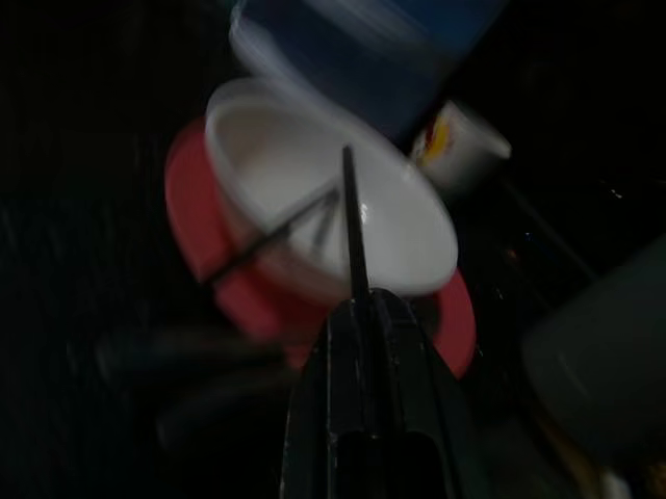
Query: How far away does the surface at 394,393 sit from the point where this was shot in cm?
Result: roughly 6.8 cm
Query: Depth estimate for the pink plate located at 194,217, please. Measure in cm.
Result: roughly 19.8 cm
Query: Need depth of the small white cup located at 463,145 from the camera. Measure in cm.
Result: roughly 40.7 cm
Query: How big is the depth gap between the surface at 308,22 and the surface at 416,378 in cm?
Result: roughly 34.4 cm
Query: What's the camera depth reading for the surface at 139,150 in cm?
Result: roughly 23.5 cm
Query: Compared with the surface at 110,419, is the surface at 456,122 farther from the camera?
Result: yes
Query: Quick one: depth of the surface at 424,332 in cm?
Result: roughly 8.2 cm
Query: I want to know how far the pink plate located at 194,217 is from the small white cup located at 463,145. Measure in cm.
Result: roughly 29.5 cm
